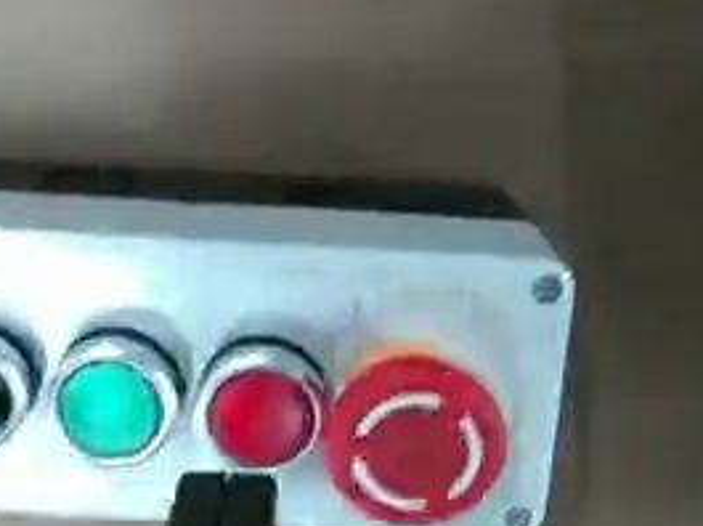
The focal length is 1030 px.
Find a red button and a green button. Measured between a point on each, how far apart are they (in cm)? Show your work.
Red button: at (415, 439), depth ≈ 21.5 cm
Green button: at (107, 405), depth ≈ 22.4 cm
Gap in the image plane ≈ 6.6 cm
Depth gap = 22.4 - 21.5 = 0.9 cm
Distance = sqrt(gap in the image plane^2 + depth gap^2) = sqrt(6.6^2 + 0.9^2) = 6.7 cm
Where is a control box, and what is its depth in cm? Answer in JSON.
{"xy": [59, 341], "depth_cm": 23.3}
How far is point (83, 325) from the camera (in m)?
0.23
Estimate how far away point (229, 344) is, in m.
0.23
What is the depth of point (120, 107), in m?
0.29
